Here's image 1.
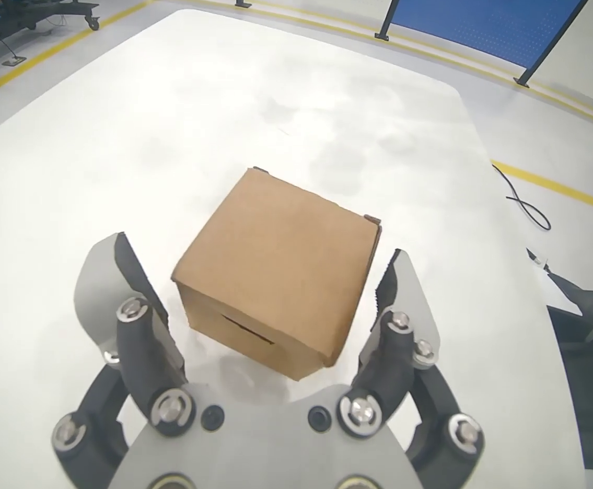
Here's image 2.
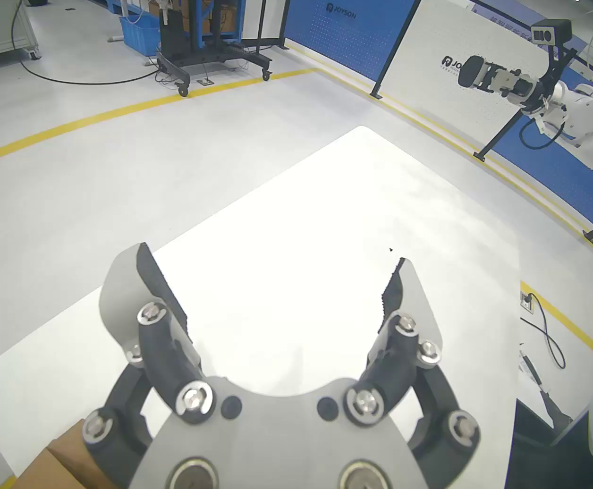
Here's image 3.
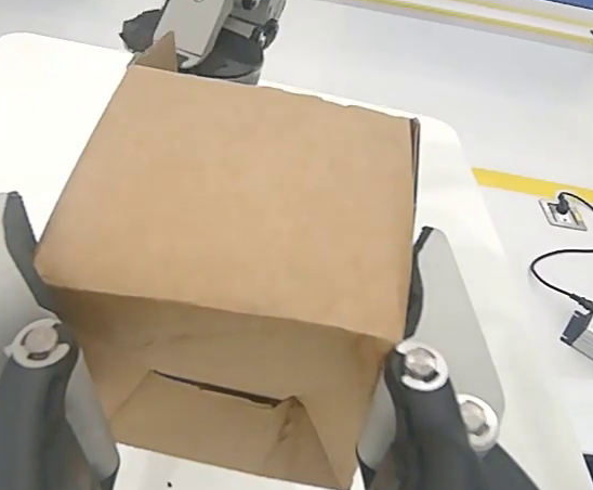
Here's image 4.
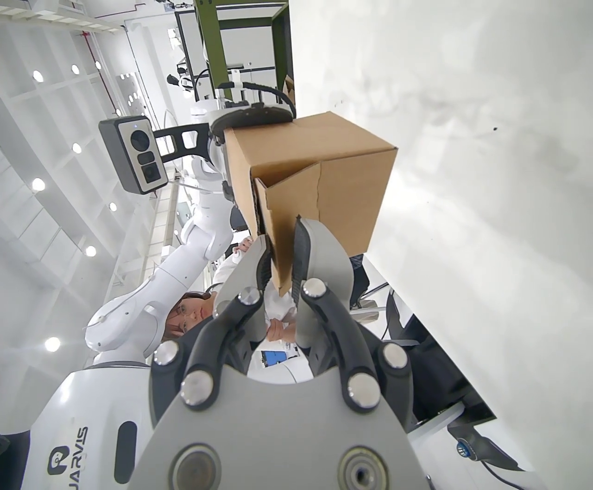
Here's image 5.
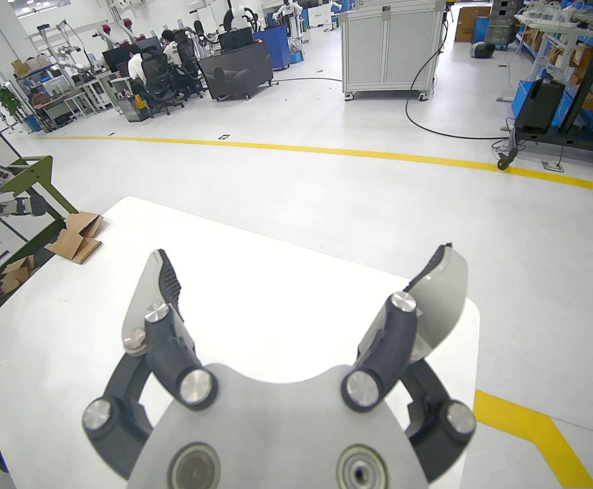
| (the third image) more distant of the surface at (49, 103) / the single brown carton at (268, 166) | the surface at (49, 103) |
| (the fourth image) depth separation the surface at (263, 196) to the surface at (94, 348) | 12.0 in |
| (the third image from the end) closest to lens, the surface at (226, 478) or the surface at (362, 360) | the surface at (362, 360) |
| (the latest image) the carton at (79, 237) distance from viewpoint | 23.4 in |
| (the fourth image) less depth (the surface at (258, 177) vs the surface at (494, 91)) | the surface at (258, 177) |
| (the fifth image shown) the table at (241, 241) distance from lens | 20.0 in |
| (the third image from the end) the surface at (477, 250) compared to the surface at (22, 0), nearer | the surface at (477, 250) |
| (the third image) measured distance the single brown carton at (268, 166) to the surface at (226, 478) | 9.2 in |
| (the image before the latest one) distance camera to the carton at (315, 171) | 4.4 in |
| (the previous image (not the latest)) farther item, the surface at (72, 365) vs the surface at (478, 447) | the surface at (72, 365) |
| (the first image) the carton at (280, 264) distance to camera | 4.1 in |
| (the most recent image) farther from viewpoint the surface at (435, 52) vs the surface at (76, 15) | the surface at (76, 15) |
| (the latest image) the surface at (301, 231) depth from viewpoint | 52.6 in |
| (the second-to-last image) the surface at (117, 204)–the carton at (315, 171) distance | 244.1 in |
